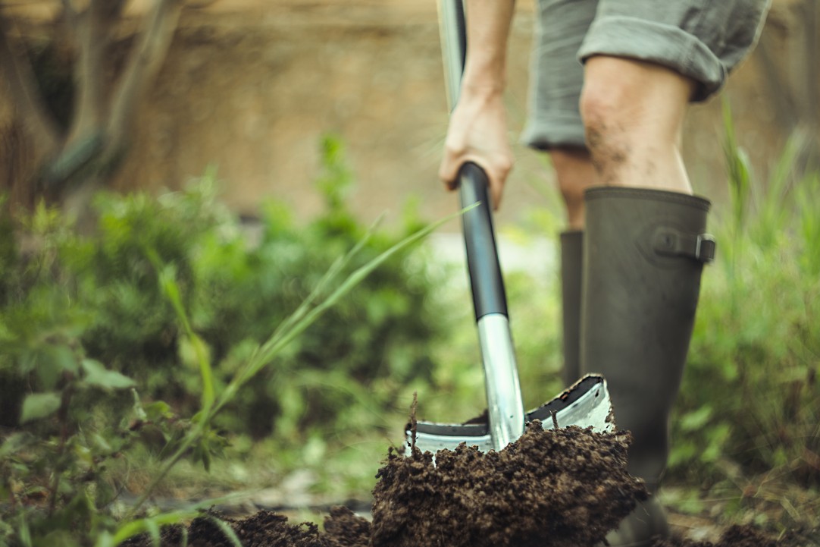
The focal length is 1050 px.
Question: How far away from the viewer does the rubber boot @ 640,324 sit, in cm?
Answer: The depth is 113.6 centimetres.

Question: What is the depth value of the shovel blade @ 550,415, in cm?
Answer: 101.4 centimetres from the camera.

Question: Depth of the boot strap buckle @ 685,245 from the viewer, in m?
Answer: Roughly 1.146 metres from the viewpoint.

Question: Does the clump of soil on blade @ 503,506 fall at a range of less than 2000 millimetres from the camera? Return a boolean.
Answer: true

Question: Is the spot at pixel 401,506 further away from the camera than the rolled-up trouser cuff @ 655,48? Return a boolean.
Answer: false

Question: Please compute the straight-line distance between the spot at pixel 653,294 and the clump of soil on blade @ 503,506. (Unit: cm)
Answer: roughly 35.6 centimetres

